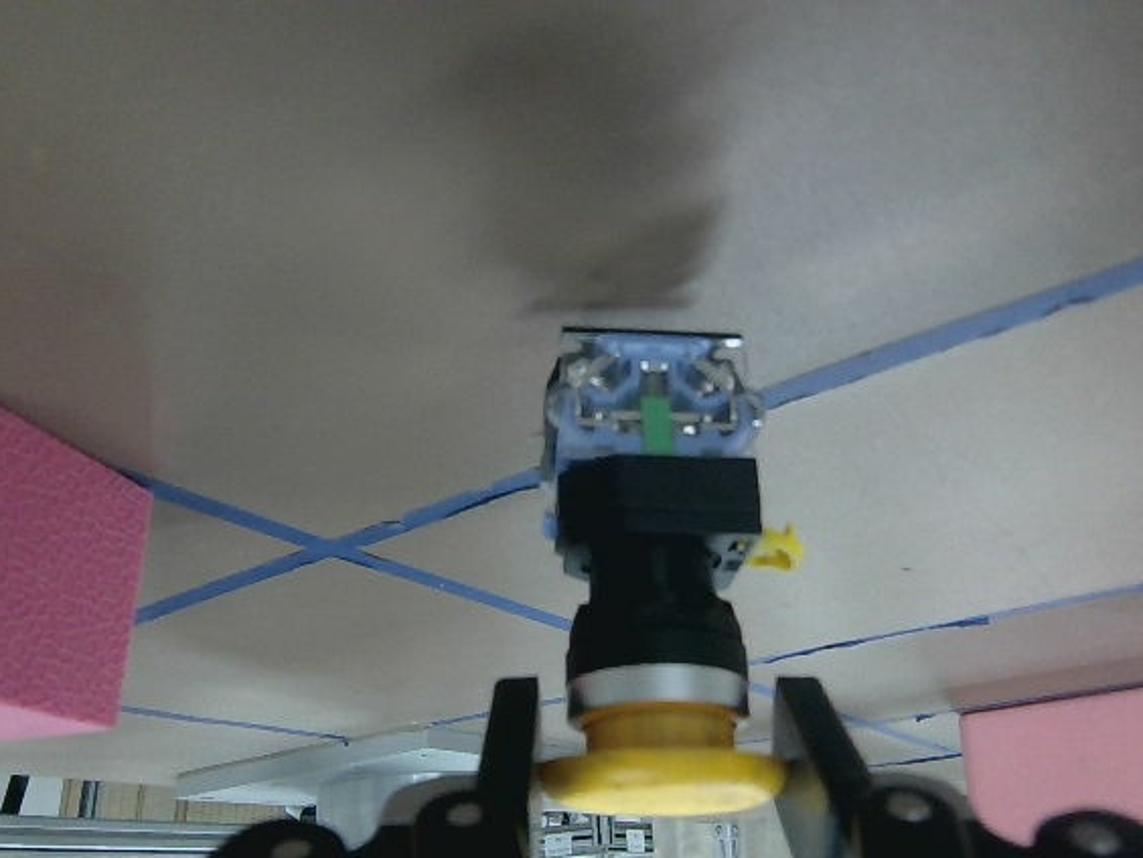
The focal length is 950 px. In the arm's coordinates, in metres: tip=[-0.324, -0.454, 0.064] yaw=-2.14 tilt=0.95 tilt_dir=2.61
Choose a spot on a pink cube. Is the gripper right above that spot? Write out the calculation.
Pink cube: pixel (37, 532)
Where the gripper would land: (630, 336)
Gap right in the image ≈ -0.127 m
Gap up in the image ≈ -0.023 m
Image right, in the arm's axes = (cos(yaw), sin(yaw)) = (cos(-2.14), sin(-2.14)) = (-0.539, -0.842)
Image up, in the arm's axes = (-sin(yaw), cos(yaw)) = (0.842, -0.539)
Move = gap right × image right + gap up × image up = -0.127 × (-0.539, -0.842) + (-0.023) × (0.842, -0.539) = (0.049, 0.119) m
New position = tip + move = (-0.324, -0.454) + (0.049, 0.119) = (-0.275, -0.335) m
Length of the move = √(0.049² + 0.119²) = 0.129 m
Lined up (within 0.02 m)? 0.129 ≥ 0.02, so no
